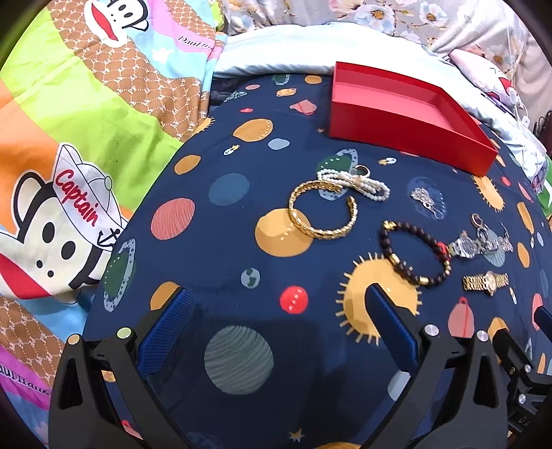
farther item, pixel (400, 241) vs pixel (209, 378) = pixel (400, 241)
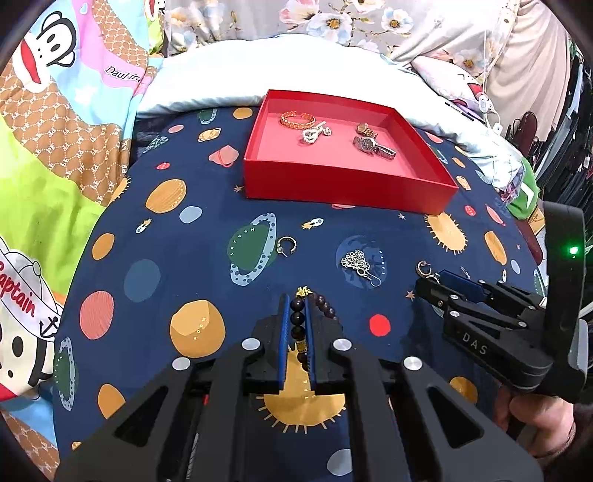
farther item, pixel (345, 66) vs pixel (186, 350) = pixel (345, 66)
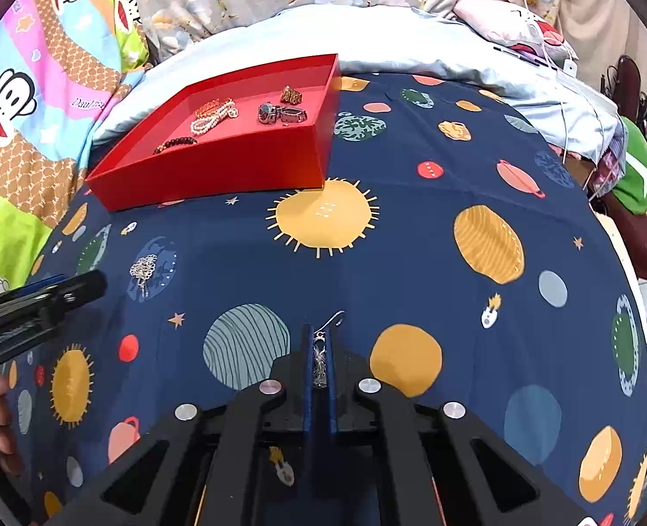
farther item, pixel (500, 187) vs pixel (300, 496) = pixel (500, 187)
